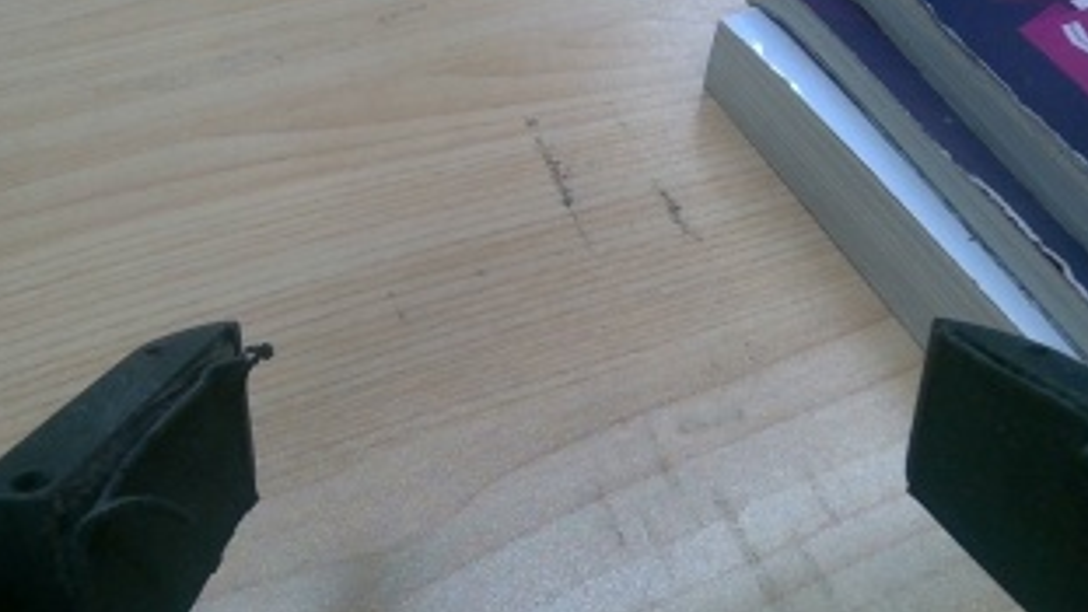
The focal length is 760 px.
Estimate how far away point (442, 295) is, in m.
0.157
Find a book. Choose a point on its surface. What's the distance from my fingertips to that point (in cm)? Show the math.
Where the fingertips would meet: at (566, 355), depth ≈ 11.2 cm
Book: at (942, 274), depth ≈ 13.4 cm
Ahead = object depth - fingertip depth = 13.4 - 11.2 = 2.2 cm
Right of the fingertips ≈ 6.9 cm
Down from the fingertips ≈ -1.3 cm
Total distance = sqrt(ahead^2 + right^2 + down^2) = sqrt(2.2^2 + 6.9^2 + (-1.3)^2) = 7.4 cm
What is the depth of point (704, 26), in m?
0.202
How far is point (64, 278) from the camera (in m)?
0.164
